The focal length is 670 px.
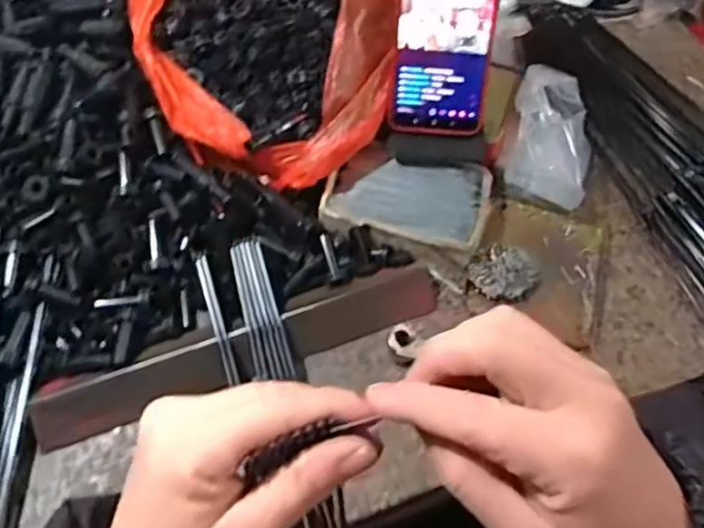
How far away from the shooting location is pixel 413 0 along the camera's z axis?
0.486 m

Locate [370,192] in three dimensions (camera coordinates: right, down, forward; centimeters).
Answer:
(1.5, -6.2, 54.2)

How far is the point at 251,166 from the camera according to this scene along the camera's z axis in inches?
20.20

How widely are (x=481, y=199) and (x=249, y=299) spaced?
208mm

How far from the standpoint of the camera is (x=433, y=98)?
0.527 meters

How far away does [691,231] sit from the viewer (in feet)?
1.837

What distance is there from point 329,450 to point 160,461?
59mm

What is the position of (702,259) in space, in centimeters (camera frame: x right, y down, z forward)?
(28.8, -0.8, 54.8)

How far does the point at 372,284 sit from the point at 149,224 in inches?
6.90

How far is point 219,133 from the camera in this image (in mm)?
507

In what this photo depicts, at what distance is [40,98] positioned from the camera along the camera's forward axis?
512mm

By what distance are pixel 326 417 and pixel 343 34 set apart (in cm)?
33.5

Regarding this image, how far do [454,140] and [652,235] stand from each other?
189 millimetres

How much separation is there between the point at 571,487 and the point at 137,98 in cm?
42.0

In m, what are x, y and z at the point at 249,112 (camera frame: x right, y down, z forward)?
(-0.081, -0.123, 0.519)

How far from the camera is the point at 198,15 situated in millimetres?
527

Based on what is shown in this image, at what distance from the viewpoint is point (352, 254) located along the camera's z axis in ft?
1.727

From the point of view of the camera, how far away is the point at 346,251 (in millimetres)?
525
